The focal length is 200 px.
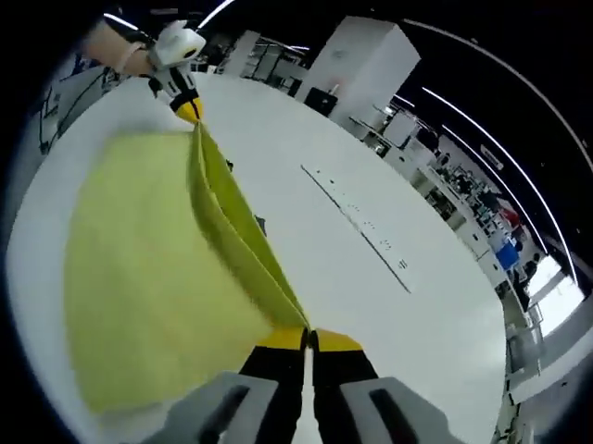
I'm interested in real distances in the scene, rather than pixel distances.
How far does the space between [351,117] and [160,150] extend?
2572 mm

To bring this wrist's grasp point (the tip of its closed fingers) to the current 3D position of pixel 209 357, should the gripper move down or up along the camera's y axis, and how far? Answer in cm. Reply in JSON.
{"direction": "down", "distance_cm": 2.6}

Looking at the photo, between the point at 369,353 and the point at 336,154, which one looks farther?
the point at 336,154

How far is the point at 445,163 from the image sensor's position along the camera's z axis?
4.44 meters

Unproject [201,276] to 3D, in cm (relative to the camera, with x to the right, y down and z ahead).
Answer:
(-8.3, 3.1, 13.7)

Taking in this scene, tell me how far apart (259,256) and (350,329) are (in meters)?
0.11

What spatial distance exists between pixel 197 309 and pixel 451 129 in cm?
651.6

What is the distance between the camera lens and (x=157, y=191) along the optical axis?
0.16m

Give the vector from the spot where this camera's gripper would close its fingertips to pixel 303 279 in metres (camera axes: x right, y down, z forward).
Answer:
(-0.014, -0.014, 0.060)

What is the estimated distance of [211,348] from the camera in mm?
107

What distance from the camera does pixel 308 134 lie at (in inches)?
21.11

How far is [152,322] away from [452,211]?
4893mm

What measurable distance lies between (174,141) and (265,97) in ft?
2.46

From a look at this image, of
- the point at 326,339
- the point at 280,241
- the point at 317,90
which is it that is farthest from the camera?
the point at 317,90

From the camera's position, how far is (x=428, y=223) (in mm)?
514

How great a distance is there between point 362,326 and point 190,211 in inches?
8.22

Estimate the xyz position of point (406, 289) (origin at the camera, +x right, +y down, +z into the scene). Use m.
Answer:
(0.144, 0.076, 0.250)

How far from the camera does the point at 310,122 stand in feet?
2.27

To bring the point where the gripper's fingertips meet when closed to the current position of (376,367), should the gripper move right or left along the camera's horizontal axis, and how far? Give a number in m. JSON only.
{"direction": "right", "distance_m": 0.056}

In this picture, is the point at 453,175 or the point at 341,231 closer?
the point at 341,231

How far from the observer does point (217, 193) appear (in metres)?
0.20

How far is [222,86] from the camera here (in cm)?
67.6

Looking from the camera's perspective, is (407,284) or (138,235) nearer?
(138,235)

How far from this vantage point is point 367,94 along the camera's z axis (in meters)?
2.12

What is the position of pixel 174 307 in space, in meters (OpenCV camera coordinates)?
(-0.094, 0.050, 0.110)

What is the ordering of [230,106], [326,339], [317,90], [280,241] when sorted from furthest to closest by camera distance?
1. [317,90]
2. [230,106]
3. [280,241]
4. [326,339]

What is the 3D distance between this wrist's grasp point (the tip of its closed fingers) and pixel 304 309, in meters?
0.04
